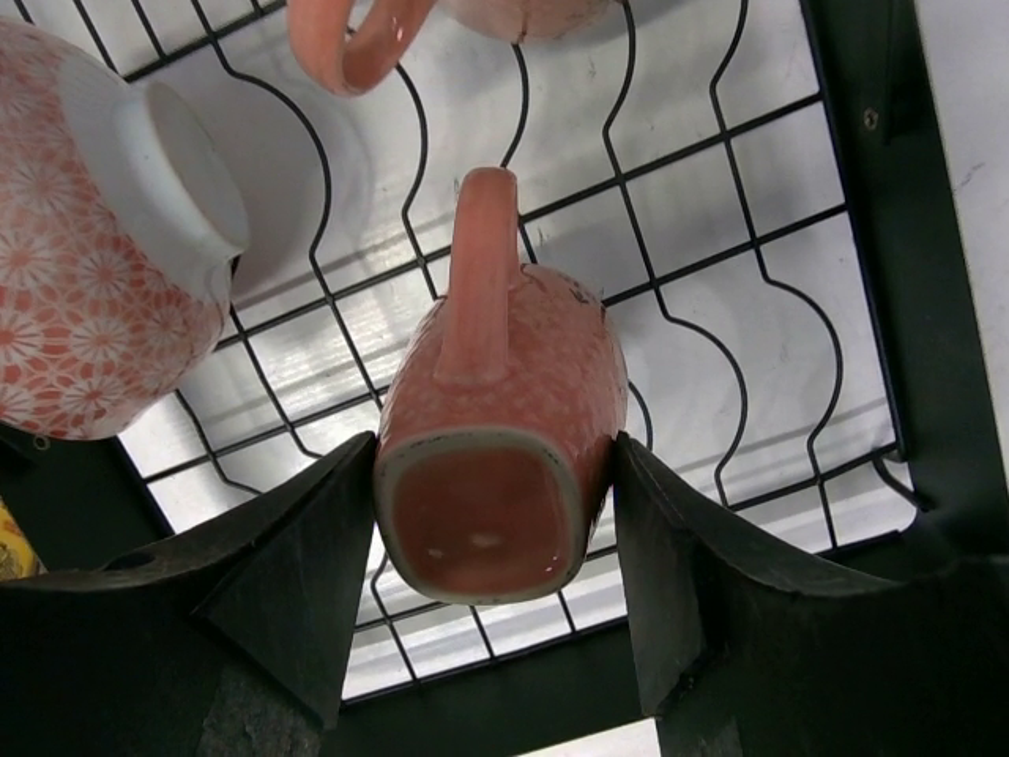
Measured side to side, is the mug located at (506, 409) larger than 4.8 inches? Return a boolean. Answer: false
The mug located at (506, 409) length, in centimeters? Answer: Roughly 8.3 centimeters.
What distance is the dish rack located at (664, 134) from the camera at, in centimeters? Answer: 20.9 centimeters from the camera.
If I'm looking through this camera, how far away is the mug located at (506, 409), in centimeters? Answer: 11.8 centimeters from the camera.
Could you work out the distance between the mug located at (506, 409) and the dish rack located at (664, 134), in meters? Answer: 0.136 meters or so.
